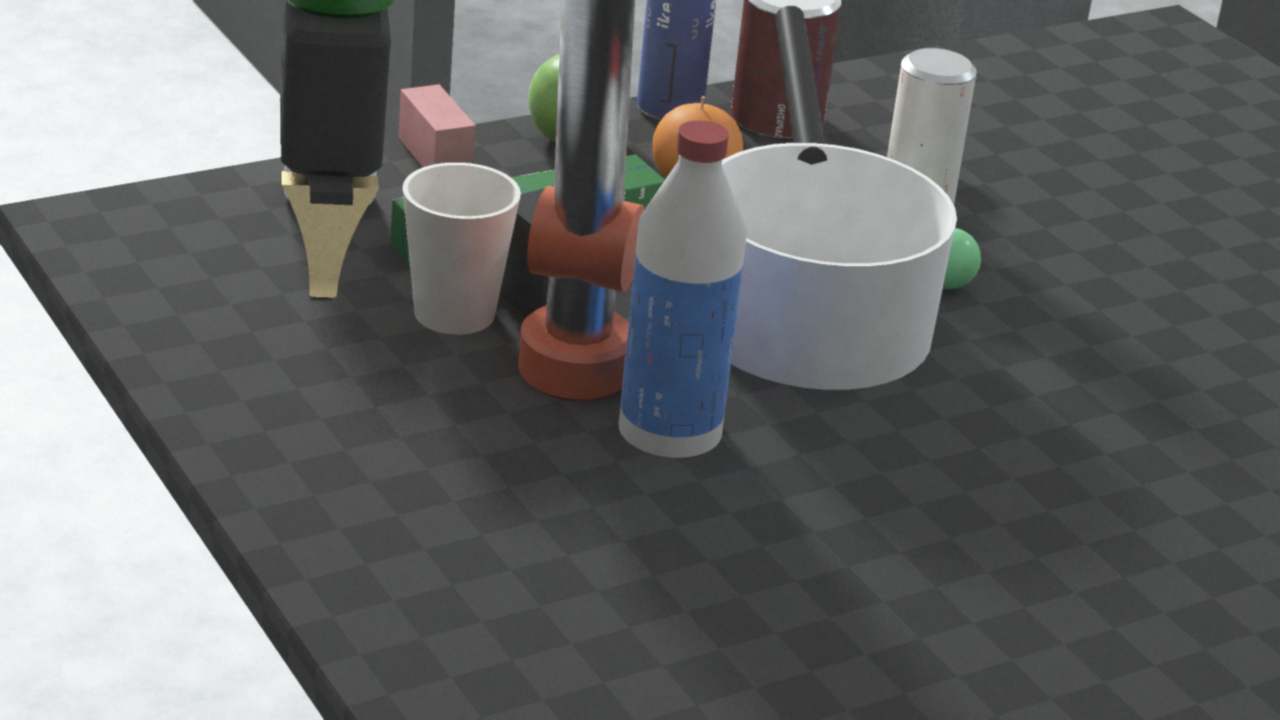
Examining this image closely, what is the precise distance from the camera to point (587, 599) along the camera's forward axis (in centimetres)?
148.2

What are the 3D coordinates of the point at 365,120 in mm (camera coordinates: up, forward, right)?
(96, 1034, -110)

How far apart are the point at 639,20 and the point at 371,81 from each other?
3.067 m

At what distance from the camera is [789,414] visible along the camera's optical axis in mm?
1668

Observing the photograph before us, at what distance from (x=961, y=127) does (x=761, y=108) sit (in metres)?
0.204

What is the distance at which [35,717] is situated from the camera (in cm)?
253.3

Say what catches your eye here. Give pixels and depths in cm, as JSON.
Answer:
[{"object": "bottle", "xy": [684, 303], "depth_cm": 155.6}, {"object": "block", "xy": [435, 127], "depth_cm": 188.1}]

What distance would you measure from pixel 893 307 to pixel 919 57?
24.1 centimetres

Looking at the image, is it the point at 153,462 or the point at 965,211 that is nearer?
the point at 153,462

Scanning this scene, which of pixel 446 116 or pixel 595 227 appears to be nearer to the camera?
pixel 595 227

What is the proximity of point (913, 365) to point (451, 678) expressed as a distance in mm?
457

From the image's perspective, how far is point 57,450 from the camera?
2.923 metres

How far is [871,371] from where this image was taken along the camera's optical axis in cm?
169.9

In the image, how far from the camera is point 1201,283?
1.867 metres

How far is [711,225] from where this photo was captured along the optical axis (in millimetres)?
1538

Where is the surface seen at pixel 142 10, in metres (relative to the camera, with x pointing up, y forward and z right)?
(0.530, 3.932, -0.755)

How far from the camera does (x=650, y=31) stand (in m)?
1.979
